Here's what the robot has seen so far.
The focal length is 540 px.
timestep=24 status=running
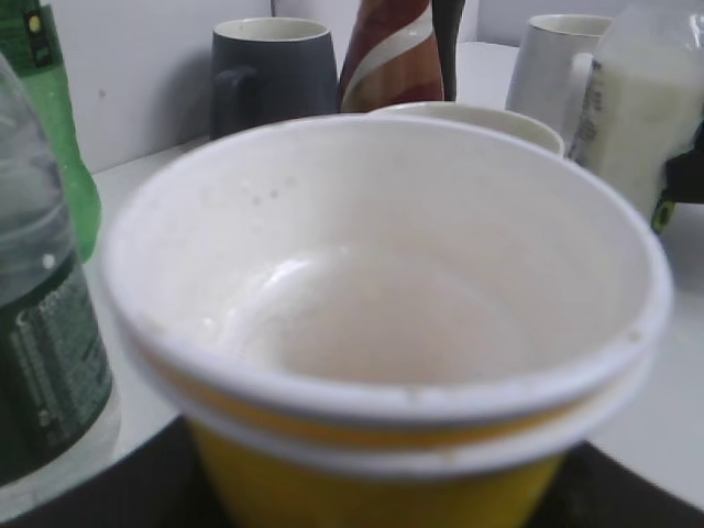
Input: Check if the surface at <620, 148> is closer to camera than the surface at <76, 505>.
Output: no
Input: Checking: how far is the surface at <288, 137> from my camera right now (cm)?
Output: 10 cm
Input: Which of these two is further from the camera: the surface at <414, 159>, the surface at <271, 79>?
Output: the surface at <271, 79>
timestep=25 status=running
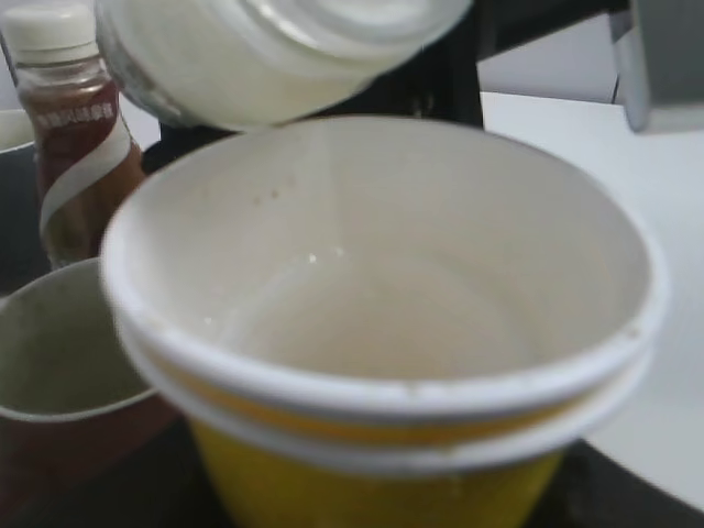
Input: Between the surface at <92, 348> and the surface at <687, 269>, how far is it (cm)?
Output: 31 cm
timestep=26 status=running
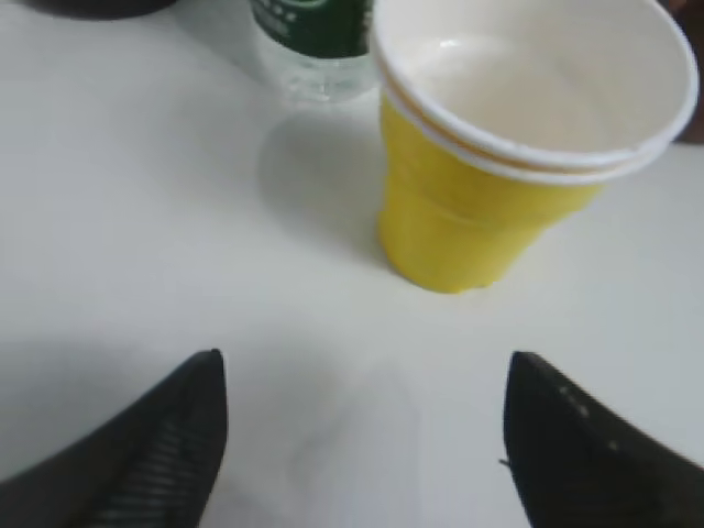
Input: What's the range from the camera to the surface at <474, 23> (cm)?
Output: 14 cm
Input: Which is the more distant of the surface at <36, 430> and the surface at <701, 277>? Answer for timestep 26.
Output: the surface at <701, 277>
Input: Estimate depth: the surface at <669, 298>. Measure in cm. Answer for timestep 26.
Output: 18 cm
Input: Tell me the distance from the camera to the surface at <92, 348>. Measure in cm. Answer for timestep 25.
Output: 20 cm
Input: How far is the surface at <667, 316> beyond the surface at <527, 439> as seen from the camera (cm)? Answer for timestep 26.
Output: 7 cm
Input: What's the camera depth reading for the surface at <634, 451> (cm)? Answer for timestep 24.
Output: 18 cm
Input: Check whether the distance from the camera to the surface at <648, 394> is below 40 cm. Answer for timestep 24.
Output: yes
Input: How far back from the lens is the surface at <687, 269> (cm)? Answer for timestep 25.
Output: 31 cm
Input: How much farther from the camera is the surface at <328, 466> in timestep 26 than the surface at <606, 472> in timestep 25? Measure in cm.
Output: 7 cm
